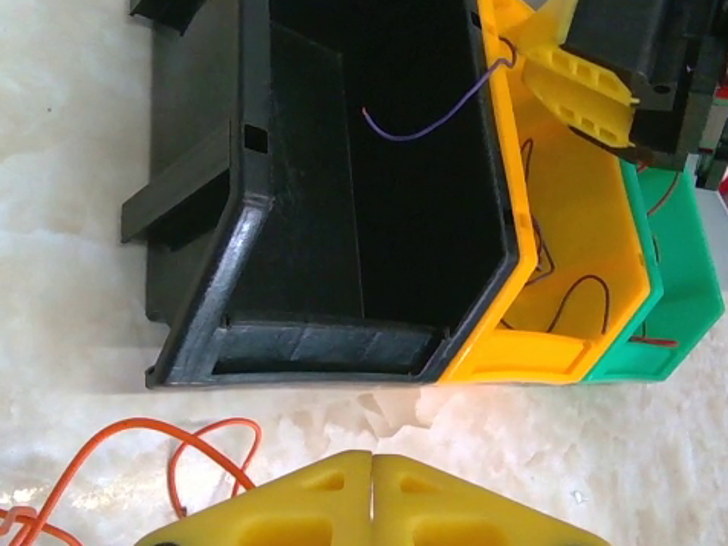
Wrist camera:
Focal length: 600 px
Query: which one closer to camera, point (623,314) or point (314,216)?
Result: point (314,216)
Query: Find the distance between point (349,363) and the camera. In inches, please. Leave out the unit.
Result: 8.5
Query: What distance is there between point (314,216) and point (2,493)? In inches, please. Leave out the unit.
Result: 6.0
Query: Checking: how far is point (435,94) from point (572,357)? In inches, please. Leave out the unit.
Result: 6.0
